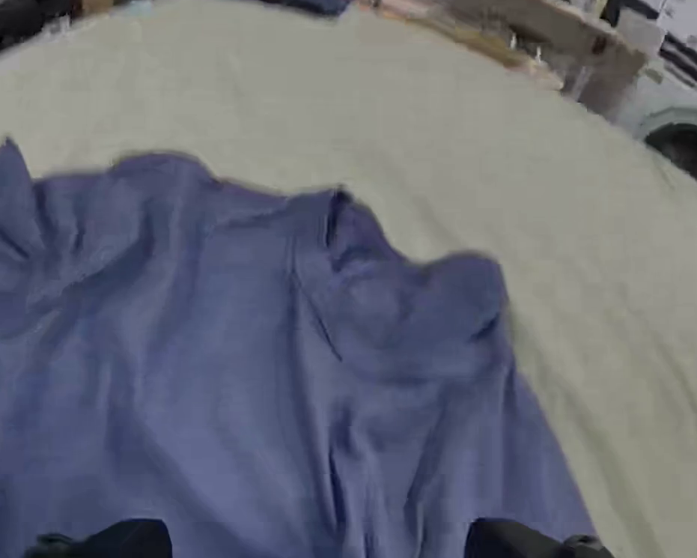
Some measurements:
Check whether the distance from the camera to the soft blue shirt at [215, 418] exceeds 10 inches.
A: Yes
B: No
B
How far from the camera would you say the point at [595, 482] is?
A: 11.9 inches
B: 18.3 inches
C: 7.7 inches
C
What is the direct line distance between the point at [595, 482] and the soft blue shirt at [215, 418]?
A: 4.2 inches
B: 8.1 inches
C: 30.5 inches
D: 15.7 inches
B
